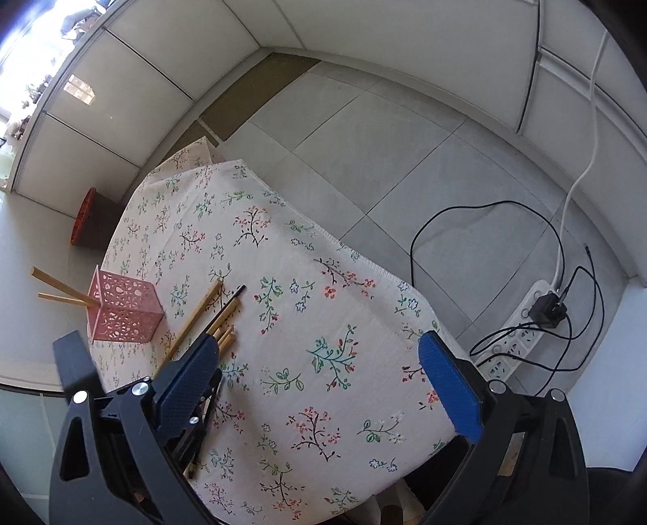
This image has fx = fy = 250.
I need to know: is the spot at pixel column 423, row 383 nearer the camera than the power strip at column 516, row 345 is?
Yes.

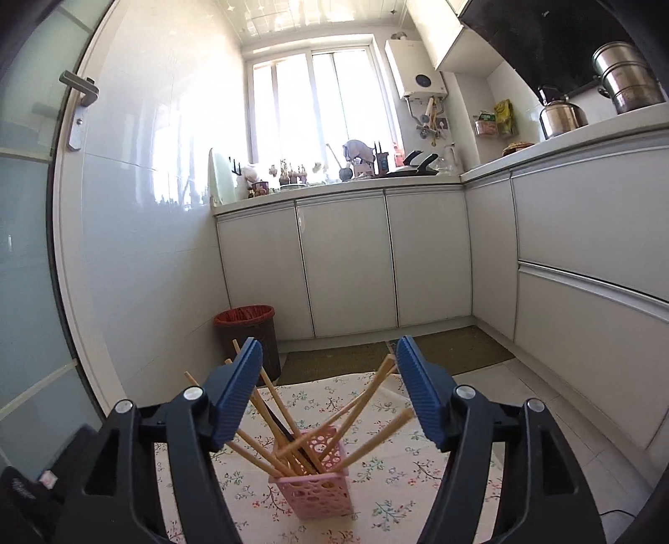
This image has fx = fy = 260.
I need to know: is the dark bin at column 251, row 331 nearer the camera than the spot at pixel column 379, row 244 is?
Yes.

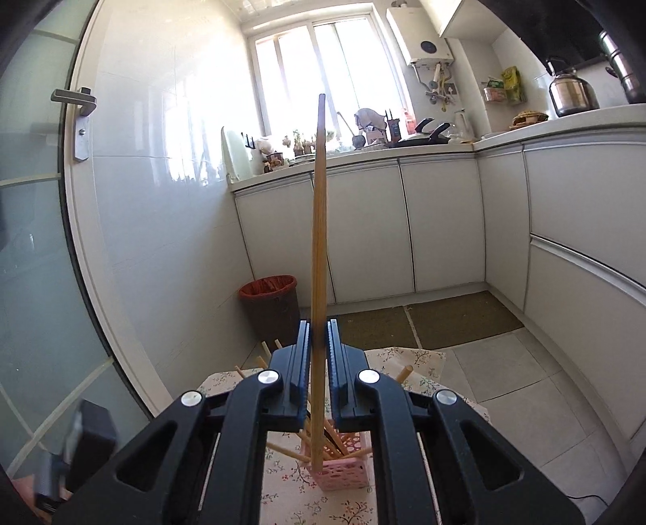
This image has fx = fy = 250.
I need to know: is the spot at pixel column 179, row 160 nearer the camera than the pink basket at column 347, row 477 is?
No.

